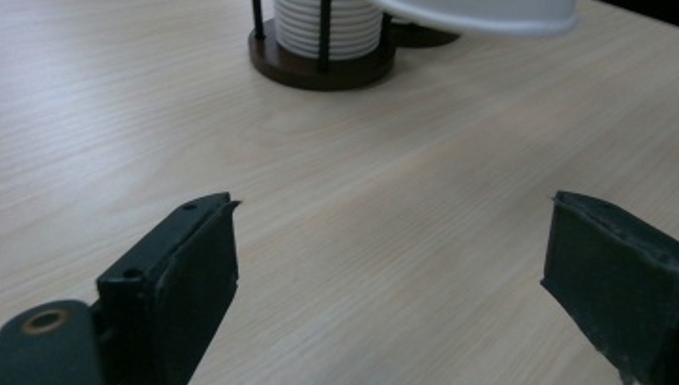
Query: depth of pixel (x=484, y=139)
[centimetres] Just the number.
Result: 23.6
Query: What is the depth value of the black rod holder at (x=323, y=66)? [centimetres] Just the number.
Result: 25.8
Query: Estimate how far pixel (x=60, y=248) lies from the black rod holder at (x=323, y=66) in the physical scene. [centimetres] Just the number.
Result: 17.0
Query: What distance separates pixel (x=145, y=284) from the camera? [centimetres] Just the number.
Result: 6.4
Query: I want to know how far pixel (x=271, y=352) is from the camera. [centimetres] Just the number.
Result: 14.1
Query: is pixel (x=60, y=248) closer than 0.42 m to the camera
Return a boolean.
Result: True
